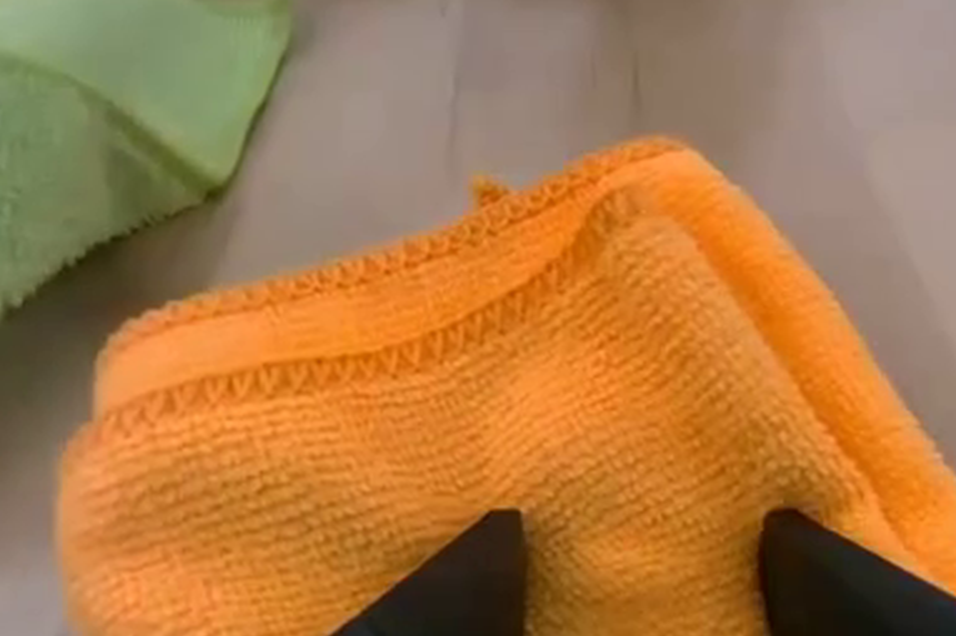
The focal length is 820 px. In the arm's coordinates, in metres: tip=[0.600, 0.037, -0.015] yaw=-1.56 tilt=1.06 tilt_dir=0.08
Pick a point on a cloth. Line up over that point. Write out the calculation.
Cloth: at (18, 116)
Going straight down, the gripper lands at: (658, 560)
Error right in the picture: about -0.117 m
Error up in the picture: about 0.090 m
Picture right, in the arm's axes = (cos(yaw), sin(yaw)) = (cos(-1.56), sin(-1.56)) = (0.011, -1.000)
Picture up, in the arm's axes = (-sin(yaw), cos(yaw)) = (1.000, 0.011)
Move = error right * picture right + error up * picture up = -0.117 * (0.011, -1.000) + 0.090 * (1.000, 0.011) = (0.089, 0.118) m
New position = tip + move = (0.600, 0.037) + (0.089, 0.118) = (0.689, 0.155) m
Distance to move = sqrt(0.089^2 + 0.118^2) = 0.148 m
Lined up before moving (within 0.02 m)? 0.148 >= 0.02, so no
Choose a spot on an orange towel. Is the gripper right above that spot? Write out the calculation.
Orange towel: at (586, 361)
Going straight down, the gripper lands at: (658, 560)
Error right in the picture: about -0.008 m
Error up in the picture: about 0.024 m
Picture right, in the arm's axes = (cos(yaw), sin(yaw)) = (cos(-1.56), sin(-1.56)) = (0.011, -1.000)
Picture up, in the arm's axes = (-sin(yaw), cos(yaw)) = (1.000, 0.011)
Move = error right * picture right + error up * picture up = -0.008 * (0.011, -1.000) + 0.024 * (1.000, 0.011) = (0.024, 0.008) m
New position = tip + move = (0.600, 0.037) + (0.024, 0.008) = (0.624, 0.045) m
Distance to move = sqrt(0.024^2 + 0.008^2) = 0.025 m
Lined up (within 0.02 m)? 0.025 >= 0.02, so no
